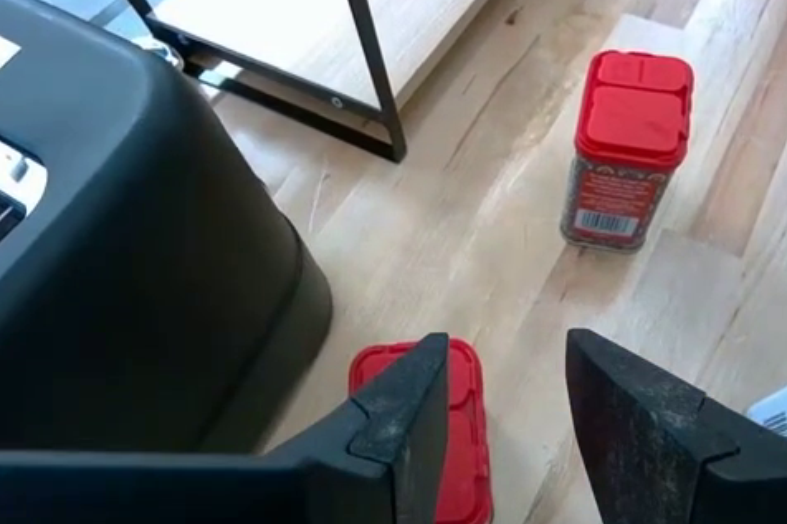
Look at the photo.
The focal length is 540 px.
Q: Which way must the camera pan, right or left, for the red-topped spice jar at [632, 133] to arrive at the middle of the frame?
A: right
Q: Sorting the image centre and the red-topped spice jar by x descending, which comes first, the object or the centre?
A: the object
